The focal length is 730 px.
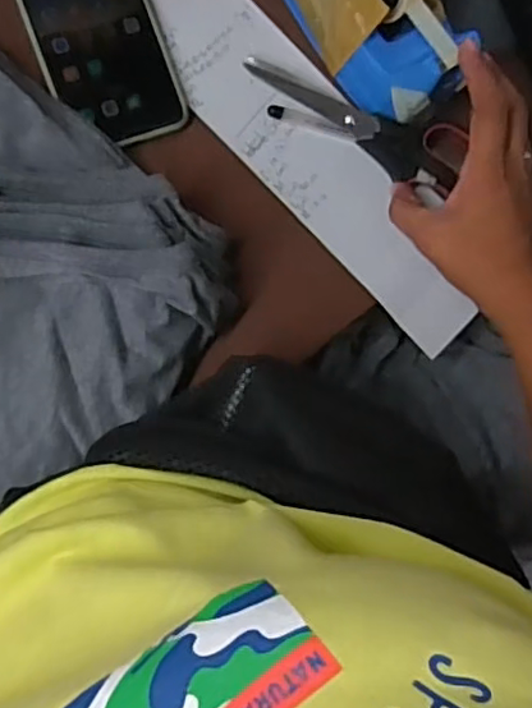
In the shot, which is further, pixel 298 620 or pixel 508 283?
pixel 508 283

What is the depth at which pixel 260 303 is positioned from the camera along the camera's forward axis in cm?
46.5

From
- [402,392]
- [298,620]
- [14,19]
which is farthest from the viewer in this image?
[402,392]

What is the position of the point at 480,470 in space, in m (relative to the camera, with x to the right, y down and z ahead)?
(0.159, 0.087, 0.566)

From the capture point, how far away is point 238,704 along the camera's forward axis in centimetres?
18.8

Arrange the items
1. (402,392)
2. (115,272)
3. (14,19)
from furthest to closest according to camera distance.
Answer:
(402,392)
(14,19)
(115,272)

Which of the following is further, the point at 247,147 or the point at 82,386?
the point at 247,147

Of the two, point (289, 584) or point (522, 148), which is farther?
point (522, 148)

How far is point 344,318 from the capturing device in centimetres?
48.0

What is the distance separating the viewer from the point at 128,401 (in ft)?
1.39

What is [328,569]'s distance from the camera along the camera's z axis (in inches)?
8.80

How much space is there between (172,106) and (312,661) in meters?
0.36

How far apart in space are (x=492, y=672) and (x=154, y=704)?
0.278 feet

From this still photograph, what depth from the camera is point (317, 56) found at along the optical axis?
1.577 ft

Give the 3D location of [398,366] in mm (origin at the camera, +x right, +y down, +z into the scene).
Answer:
(100, 8, 569)

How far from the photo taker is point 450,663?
0.19m

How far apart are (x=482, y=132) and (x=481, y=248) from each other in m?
0.07

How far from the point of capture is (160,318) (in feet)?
1.37

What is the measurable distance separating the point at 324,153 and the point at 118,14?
0.521ft

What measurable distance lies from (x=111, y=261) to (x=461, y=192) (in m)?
0.21

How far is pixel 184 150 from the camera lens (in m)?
0.46

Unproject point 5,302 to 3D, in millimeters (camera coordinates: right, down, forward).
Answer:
(-150, -30, 412)

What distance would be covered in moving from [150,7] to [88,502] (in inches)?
12.59
